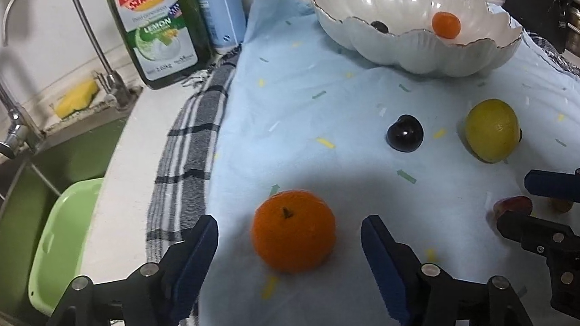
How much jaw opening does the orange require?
Approximately 1.7 inches

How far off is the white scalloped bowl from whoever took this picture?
Approximately 8.0 inches

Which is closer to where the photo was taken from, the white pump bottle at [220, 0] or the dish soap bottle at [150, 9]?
The dish soap bottle

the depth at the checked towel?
Approximately 9.1 inches

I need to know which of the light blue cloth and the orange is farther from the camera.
The light blue cloth

